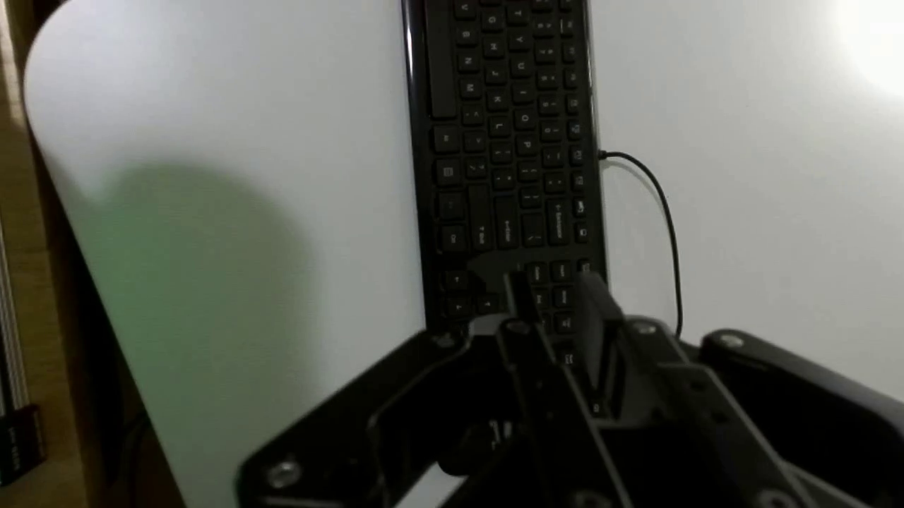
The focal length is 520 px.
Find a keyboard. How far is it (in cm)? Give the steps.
Pixel: (503, 138)
Opposite edges: (414, 176), (597, 163)
Apparent size = √((597 - 414)² + (176 - 163)²) = 183 px
True size ≈ 13.4 cm
Depth = focal length · true size / apparent size = 520 · 13.4 / 183 = 38.1 cm
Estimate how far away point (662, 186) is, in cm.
41.2
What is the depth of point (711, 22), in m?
0.421
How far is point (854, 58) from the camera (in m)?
0.447
